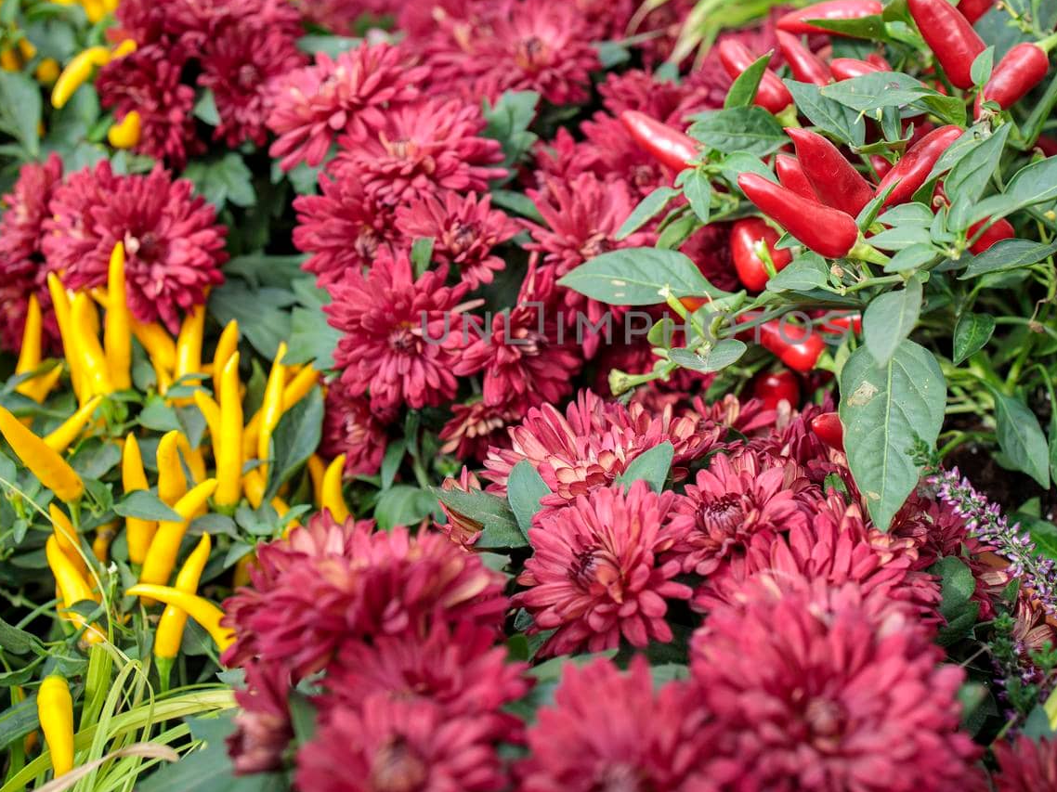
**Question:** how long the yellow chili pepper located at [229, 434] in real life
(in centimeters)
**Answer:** 4.3 centimeters

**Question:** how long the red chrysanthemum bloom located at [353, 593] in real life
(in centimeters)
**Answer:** 5.2 centimeters

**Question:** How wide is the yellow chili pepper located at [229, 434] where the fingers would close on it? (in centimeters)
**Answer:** 0.8 centimeters

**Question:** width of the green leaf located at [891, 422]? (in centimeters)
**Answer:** 2.2 centimeters

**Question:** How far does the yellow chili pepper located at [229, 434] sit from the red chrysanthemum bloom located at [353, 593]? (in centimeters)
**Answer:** 14.4 centimeters

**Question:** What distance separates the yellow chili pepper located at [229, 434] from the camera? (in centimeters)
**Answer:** 38.6 centimeters

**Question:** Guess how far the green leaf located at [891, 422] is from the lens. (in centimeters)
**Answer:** 30.8 centimeters

